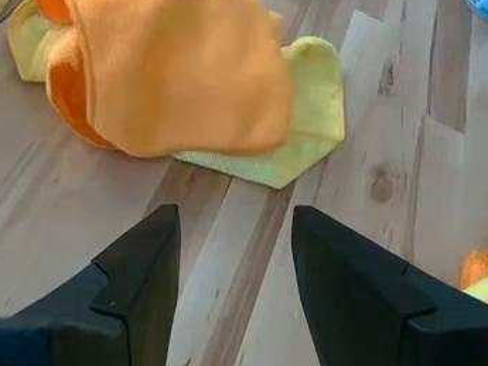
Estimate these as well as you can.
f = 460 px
Quick one: in the hand's frame, is the orange towel at 167,60 up or down from the tool line, and how far?
=> 1.1 cm up
If you want to line up with the orange towel at 167,60, is it a left or a right move?
1. left
2. right
=> 1
Does aligning the hand with the yellow towel at 317,93 involve moving right?
1. No
2. Yes
=> 2
How far does the TCP still need to travel forward to reach the level of the orange towel at 167,60?
1. 8.9 cm
2. 4.1 cm
3. 19.2 cm
=> 3
